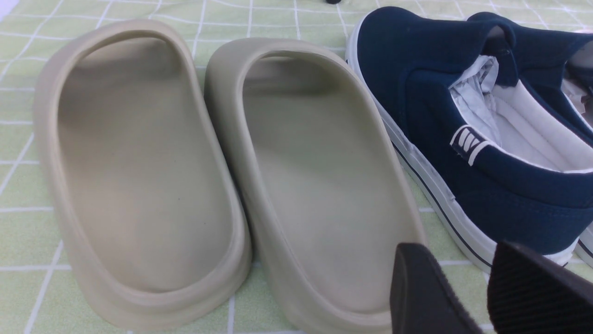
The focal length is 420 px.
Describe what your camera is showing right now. A pair of beige slippers sits beside a pair of navy shoes with white soles on a pale green surface with a grid of light lines, with dark gripper fingers at the lower right.
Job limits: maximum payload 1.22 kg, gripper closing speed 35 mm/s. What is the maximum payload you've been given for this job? The maximum payload is 1.22 kg.
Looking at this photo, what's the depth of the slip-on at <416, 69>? Estimated at 33.0 cm.
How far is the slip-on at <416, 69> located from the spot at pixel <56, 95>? That's roughly 25.3 cm.
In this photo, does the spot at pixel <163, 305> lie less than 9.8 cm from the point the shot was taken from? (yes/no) no
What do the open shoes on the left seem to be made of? They seem to be made of smooth moulded rubber or foam.
